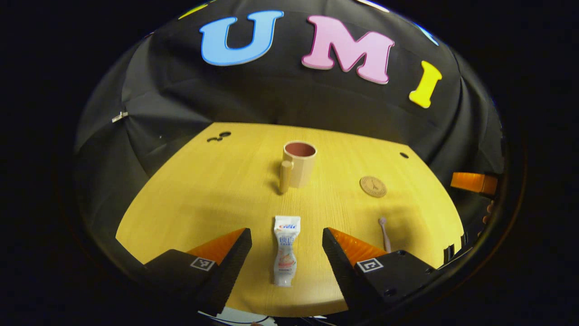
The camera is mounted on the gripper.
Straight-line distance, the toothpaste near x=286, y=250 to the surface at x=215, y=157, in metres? Looks like 0.369 metres.
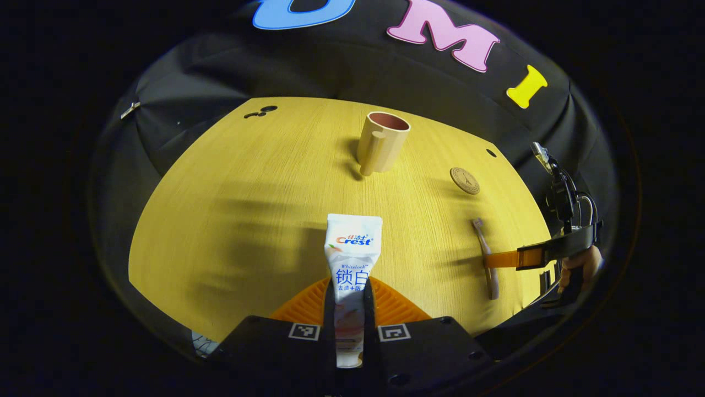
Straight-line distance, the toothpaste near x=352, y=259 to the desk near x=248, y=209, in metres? Looks like 0.186 metres.
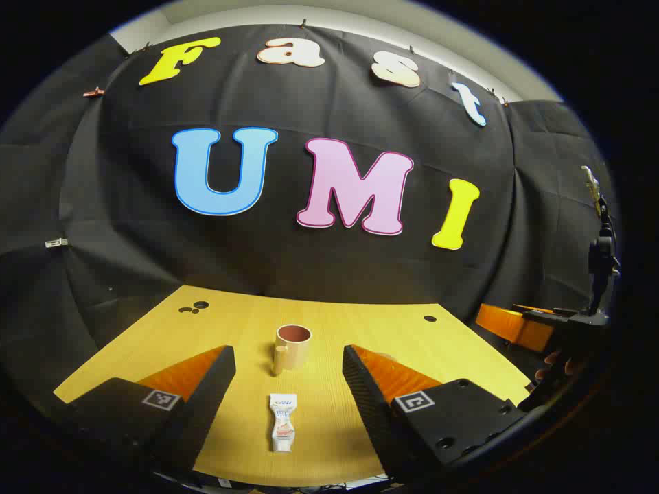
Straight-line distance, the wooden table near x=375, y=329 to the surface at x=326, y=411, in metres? Looks like 0.365 metres.
